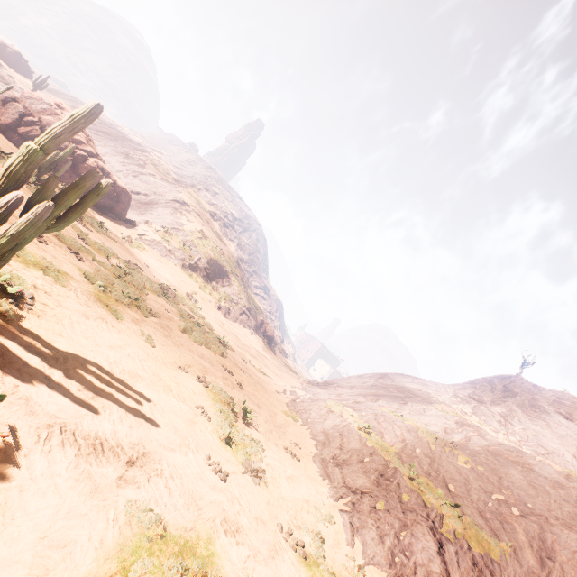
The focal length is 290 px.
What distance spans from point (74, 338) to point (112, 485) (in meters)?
3.69

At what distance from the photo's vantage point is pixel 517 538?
436 inches

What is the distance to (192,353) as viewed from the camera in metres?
12.6

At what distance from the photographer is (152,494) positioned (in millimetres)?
4520

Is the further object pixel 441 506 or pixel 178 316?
pixel 178 316

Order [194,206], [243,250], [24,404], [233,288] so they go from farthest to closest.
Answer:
[243,250] → [194,206] → [233,288] → [24,404]

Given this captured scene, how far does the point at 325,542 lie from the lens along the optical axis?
25.0ft

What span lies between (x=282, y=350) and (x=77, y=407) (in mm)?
57938

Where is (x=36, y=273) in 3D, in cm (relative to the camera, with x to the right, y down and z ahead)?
(-664, -39, 760)

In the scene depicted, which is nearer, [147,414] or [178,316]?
[147,414]

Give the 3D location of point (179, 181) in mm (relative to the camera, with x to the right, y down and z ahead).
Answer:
(-23217, -22832, 61656)

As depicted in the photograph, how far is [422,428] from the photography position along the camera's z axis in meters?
18.4

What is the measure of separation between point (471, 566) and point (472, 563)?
0.58 ft

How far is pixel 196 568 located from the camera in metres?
3.95

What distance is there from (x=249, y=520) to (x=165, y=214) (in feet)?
131

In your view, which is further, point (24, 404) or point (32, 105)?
point (32, 105)

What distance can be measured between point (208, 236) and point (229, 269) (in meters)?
5.66

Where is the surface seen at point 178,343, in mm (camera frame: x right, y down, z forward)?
(-4666, 2342, 12188)

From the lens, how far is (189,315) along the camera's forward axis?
19453 millimetres

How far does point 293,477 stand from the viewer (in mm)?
9711

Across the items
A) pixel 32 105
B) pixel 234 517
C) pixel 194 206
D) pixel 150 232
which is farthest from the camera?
pixel 194 206

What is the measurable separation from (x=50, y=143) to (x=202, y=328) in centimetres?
1499

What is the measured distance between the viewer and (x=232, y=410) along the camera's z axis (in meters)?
10.5
